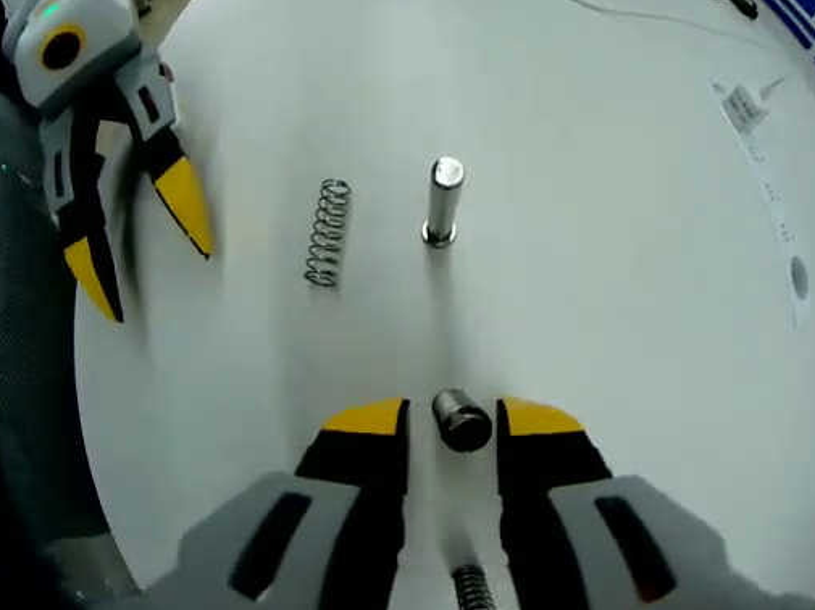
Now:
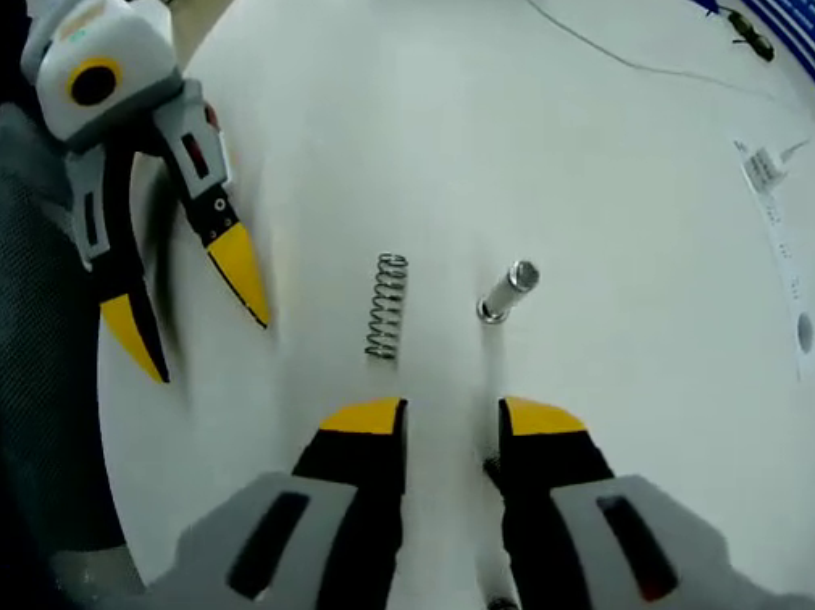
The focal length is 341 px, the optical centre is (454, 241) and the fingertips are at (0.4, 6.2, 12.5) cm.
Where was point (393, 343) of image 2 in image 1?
[334, 270]
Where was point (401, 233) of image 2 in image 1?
[352, 170]
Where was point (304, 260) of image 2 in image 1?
[252, 200]
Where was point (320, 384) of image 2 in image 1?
[267, 318]
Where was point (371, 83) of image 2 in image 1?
[329, 38]
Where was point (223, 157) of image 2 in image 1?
[173, 102]
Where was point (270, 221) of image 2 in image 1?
[222, 169]
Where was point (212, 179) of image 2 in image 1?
[162, 122]
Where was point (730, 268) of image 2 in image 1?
[712, 205]
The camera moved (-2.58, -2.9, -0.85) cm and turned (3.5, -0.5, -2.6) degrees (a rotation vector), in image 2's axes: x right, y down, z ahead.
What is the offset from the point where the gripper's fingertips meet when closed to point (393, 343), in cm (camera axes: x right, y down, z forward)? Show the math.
In image 1: (334, 270)
Lens distortion: small
Without the rotation = (334, 270) rotated by (-3.5, 0.5, 2.6) degrees = (335, 286)
Shift in x = 335 - 393 = -58 px
Pixels from centre = 335 - 454 = -119 px
Depth = (focal length · move right - pixels from centre · move ahead) / shift = (341 · (-2.58) - (-119) · (-0.85)) / (-58) = (-879.78 - 101.15) / (-58) = -980.93 / (-58) = 16.9 cm
Right of the camera ≈ -3.2 cm
Down from the camera ≈ 5.3 cm
Offset = (right, down, depth) - fingertips = (-3.2, 5.3, 16.9) - (0.4, 6.2, 12.5) = (-3.6, -0.9, 4.4) cm
Between the fingers? no
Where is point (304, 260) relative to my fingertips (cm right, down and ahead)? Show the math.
In image 1: (252, 200)
Lens distortion: too large to triangulate
Depth ≈ 17.4 cm
Right of the camera ≈ -8.2 cm
Down from the camera ≈ 1.1 cm
Offset = (right, down, depth) - fingertips = (-8.2, 1.1, 17.4) - (0.4, 6.2, 12.5) = (-8.6, -5.1, 4.9) cm
Between the fingers? no
